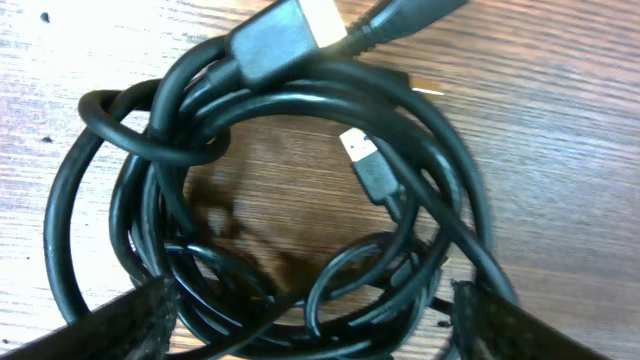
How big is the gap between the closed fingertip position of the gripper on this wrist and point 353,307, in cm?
7.0

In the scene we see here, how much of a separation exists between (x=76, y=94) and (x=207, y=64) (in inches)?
2.80

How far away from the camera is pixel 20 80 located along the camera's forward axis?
122 millimetres

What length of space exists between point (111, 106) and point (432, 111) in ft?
0.325

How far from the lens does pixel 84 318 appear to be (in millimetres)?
66

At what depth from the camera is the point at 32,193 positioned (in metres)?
0.134

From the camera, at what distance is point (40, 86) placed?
0.403 feet

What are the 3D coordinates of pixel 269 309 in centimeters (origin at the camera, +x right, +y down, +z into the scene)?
(-2.1, 5.4, 13.5)

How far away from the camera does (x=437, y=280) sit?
131mm

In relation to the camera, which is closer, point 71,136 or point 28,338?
point 71,136

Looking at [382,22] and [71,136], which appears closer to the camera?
[382,22]

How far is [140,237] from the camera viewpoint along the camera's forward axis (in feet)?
0.379

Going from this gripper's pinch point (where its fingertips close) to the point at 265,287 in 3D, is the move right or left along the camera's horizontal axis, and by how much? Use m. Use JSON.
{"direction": "left", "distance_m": 0.023}

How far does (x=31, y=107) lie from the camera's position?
12.5 centimetres

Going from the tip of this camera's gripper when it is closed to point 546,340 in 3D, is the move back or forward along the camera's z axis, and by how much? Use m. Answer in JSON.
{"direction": "back", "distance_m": 0.034}

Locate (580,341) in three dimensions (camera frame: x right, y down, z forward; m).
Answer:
(0.138, 0.085, 0.171)

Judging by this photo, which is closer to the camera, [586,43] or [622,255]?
[586,43]

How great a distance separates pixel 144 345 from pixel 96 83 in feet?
0.325

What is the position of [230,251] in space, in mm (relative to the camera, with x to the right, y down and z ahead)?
(-41, 32, 146)

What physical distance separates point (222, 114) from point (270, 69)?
0.023 metres

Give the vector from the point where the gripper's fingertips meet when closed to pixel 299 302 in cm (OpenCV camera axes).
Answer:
(-0.8, 1.8, 4.3)

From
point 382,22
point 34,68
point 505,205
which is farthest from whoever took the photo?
point 505,205

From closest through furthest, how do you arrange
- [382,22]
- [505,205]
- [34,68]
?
[382,22]
[34,68]
[505,205]

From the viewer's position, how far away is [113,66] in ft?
0.400

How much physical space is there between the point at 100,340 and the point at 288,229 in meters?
0.086

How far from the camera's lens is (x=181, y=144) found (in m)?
0.099

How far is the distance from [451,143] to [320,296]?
79 mm
